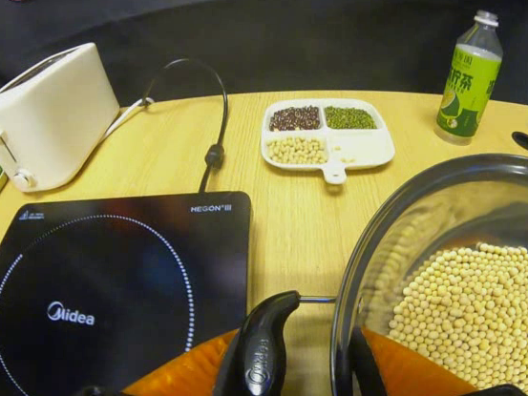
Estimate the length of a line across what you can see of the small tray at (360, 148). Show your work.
Actual size ≈ 15.6 cm
Edges: (261, 141), (392, 141)
Size in pixels = 392 - 261 = 131 px
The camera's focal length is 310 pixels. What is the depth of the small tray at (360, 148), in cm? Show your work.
Distance = focal length × actual size / size in pixels = 310 × 15.6 / 131 = 36.9 cm
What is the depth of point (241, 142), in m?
0.365
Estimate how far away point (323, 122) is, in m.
0.369
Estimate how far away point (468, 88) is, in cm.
29.4
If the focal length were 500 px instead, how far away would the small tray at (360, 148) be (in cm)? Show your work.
Distance = focal length × actual size / size in pixels = 500 × 15.6 / 131 = 59.5 cm
